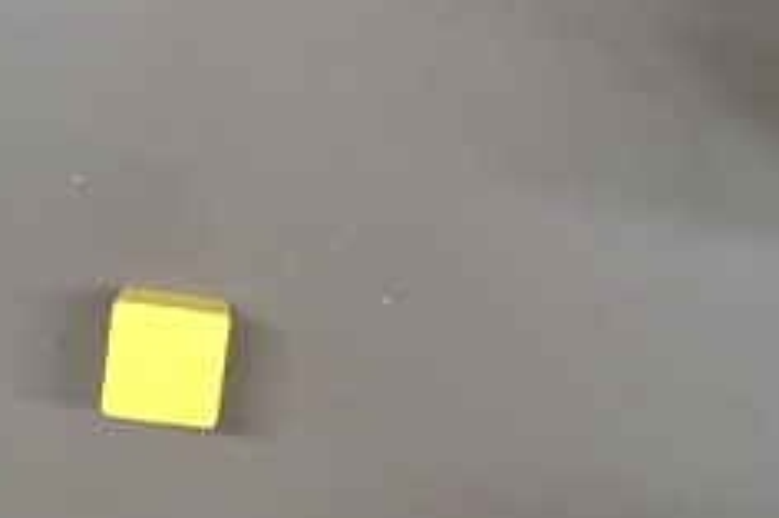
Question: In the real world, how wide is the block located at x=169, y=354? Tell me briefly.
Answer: About 5.4 cm.

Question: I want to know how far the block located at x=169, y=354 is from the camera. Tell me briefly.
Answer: About 53.8 cm from the camera.

